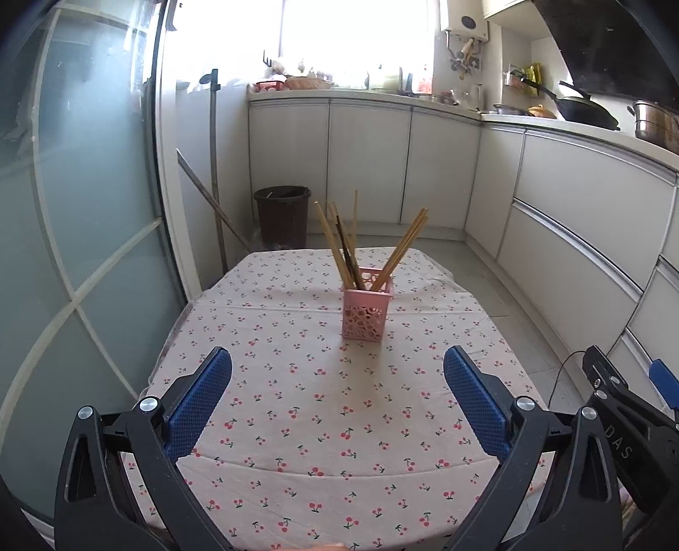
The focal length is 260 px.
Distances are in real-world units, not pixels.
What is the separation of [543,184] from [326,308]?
0.921 metres

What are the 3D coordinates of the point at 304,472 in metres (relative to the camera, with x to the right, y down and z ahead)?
(-0.040, 0.226, 0.237)

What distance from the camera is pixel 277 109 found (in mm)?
1072

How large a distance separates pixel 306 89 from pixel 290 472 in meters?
1.474

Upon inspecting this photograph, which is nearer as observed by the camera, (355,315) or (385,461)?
(385,461)

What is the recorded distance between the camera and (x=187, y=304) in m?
0.500

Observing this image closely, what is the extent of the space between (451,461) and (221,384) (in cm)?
30.3

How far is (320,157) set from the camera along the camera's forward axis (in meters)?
1.211

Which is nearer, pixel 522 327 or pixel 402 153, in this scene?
pixel 522 327

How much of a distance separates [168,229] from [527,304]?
123.0 cm

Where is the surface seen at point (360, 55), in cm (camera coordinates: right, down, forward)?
(14.5, -153.4, 135.4)

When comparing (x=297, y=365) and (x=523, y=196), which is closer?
(x=297, y=365)

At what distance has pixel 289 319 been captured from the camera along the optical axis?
1.545 ft

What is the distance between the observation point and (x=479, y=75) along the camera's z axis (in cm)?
130.5

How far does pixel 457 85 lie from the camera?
138.7 centimetres

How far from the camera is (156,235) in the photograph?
0.402 m

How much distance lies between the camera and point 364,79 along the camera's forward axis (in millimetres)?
1439
